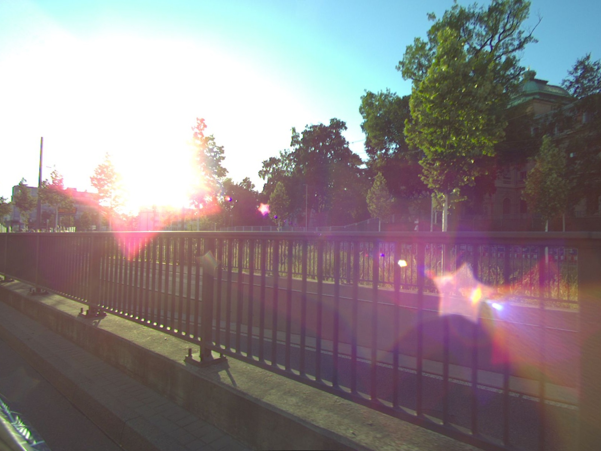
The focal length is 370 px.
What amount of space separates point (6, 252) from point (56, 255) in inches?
138

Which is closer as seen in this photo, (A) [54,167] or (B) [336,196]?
(A) [54,167]

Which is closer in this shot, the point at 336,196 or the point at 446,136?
the point at 446,136

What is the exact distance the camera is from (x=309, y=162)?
60603 millimetres

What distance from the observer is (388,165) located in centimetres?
3908

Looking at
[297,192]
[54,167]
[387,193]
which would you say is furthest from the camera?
[297,192]

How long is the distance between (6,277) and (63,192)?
24.8 meters

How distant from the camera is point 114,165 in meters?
22.3

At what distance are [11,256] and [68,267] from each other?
3.67 metres

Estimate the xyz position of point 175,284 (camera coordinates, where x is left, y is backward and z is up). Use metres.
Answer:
(4.32, -13.04, -1.99)

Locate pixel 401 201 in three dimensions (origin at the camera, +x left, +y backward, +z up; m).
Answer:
(-14.26, -52.61, 3.31)

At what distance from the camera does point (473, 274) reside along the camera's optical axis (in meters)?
9.46

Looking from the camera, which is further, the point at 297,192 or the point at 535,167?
the point at 297,192

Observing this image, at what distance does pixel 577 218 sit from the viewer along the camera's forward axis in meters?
30.9

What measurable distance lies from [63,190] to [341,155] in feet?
142

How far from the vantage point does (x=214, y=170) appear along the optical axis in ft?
50.8

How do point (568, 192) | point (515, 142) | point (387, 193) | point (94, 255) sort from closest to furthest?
1. point (94, 255)
2. point (568, 192)
3. point (387, 193)
4. point (515, 142)

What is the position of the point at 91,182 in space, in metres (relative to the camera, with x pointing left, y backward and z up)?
(12.11, -21.77, 2.44)

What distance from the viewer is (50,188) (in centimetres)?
2848

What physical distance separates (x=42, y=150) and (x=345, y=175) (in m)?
39.7

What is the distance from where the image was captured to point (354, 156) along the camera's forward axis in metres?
70.4

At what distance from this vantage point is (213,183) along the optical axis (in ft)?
54.0

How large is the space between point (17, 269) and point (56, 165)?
85.4 feet
